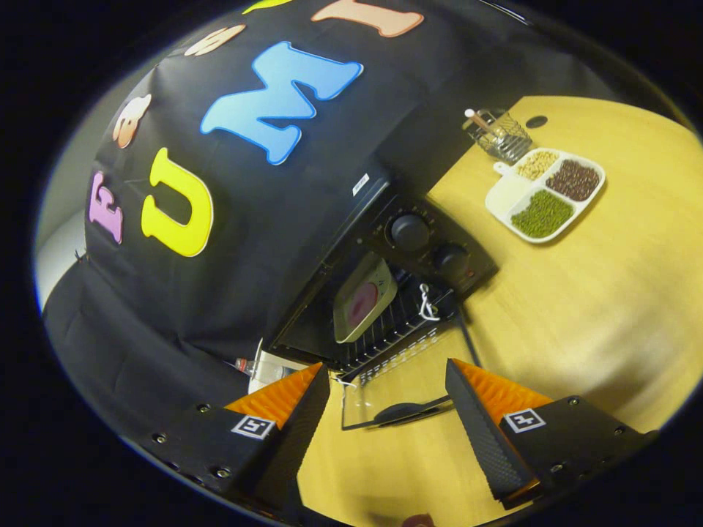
From the lens, the spot at pixel (531, 153) is about 9.2 inches away.
From the lens, the spot at pixel (270, 342) is about 12.4 inches away.
From the lens, the spot at pixel (231, 187) is about 18.5 inches away.
From the lens, the spot at pixel (367, 152) is about 16.8 inches away.
